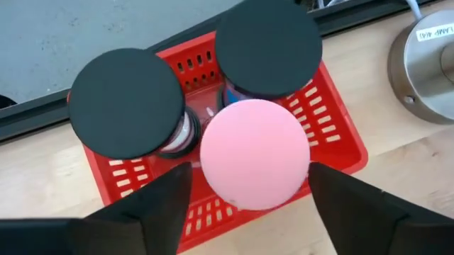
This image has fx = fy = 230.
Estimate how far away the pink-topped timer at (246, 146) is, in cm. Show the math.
True size ~ 4.3 cm
Endpoints: (216, 115), (294, 194)
Apparent size = sqrt((294 - 216)**2 + (194 - 115)**2) = 111 px
Depth = focal length * true size / apparent size = 230 * 4.3 / 111 = 8.9 cm
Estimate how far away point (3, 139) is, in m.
0.179
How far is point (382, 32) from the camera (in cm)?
21.0
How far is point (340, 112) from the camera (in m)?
0.141
